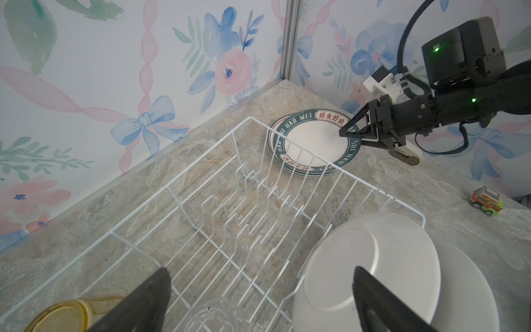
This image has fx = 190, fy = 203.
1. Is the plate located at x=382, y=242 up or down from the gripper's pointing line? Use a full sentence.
To aim directly at the plate located at x=382, y=242, the end effector must shift, in its own frame, down.
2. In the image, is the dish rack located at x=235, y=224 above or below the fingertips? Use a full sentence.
In the image, the dish rack located at x=235, y=224 is above the fingertips.
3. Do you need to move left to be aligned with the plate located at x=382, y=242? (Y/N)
N
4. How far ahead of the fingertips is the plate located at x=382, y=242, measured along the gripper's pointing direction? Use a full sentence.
In the gripper's forward direction, the gap from the tips to the plate located at x=382, y=242 measures 8.8 cm.
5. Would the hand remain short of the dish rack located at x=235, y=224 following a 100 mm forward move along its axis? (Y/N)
Y
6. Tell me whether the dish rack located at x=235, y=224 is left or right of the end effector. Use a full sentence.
To line up with the dish rack located at x=235, y=224, the gripper must shift left.
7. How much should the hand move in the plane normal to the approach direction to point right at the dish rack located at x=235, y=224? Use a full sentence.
In the gripper's frame, pointing the fingers straight at the dish rack located at x=235, y=224 calls for a shift of 4.8 cm left and 16.6 cm down.
